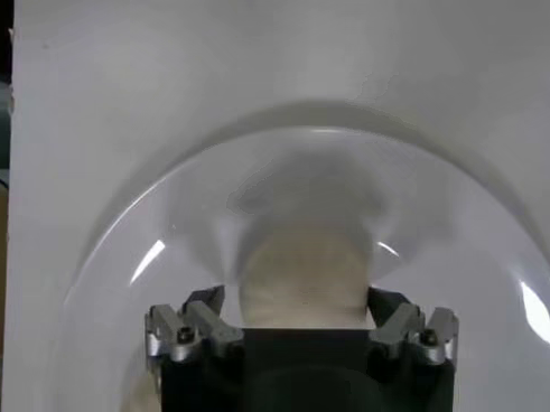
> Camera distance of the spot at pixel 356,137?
22.1 centimetres.
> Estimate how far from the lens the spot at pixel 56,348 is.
22.4 centimetres.
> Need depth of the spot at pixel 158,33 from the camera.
24.7 centimetres.
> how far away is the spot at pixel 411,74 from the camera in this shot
24.2 centimetres.
